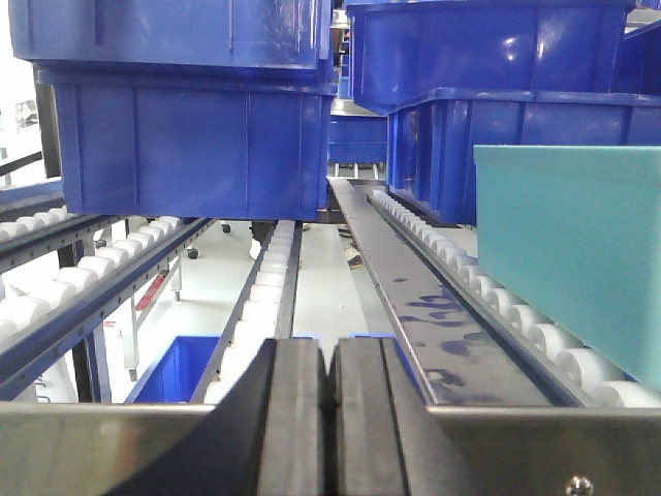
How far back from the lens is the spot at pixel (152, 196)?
62.5cm
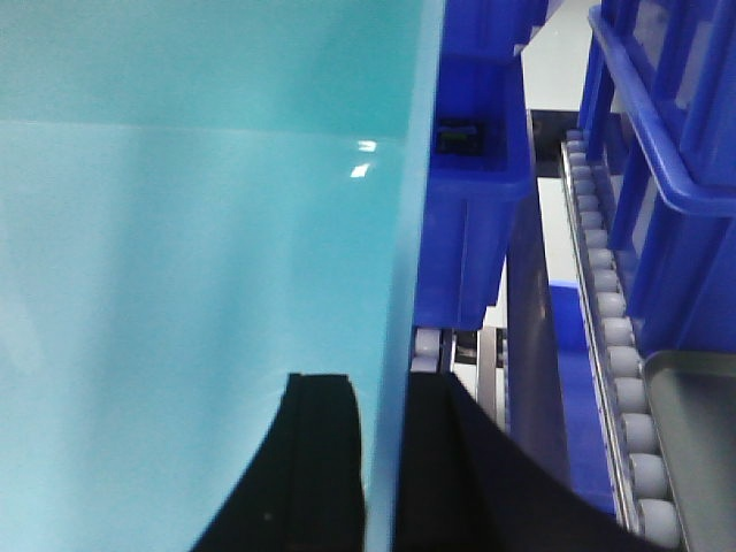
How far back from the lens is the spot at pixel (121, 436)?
20.8cm
